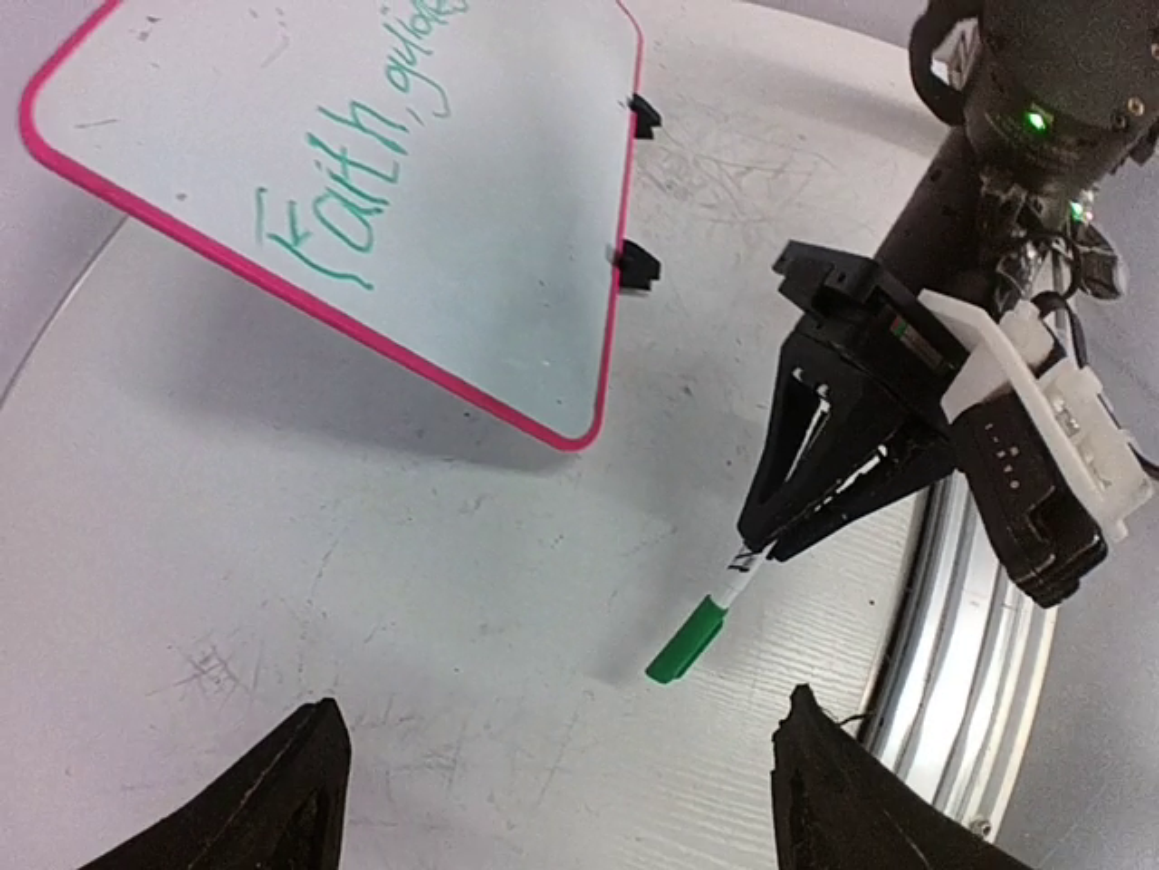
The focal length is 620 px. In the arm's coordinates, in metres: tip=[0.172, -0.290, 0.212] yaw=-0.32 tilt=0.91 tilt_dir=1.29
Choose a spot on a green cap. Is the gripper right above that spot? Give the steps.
Green cap: at (701, 626)
Going straight down, the gripper lands at: (594, 720)
Error right in the image ≈ 0.045 m
Error up in the image ≈ 0.037 m
Image right, in the arm's axes = (cos(yaw), sin(yaw)) = (cos(-0.32), sin(-0.32)) = (0.949, -0.315)
Image up, in the arm's axes = (-sin(yaw), cos(yaw)) = (0.315, 0.949)
Move = error right × image right + error up × image up = 0.045 × (0.949, -0.315) + 0.037 × (0.315, 0.949) = (0.054, 0.021) m
Target = tip + move = (0.172, -0.290) + (0.054, 0.021) = (0.226, -0.269) m
Distance to move = √(0.054² + 0.021²) = 0.058 m
Lined up (within 0.02 m)? 0.058 ≥ 0.02, so no
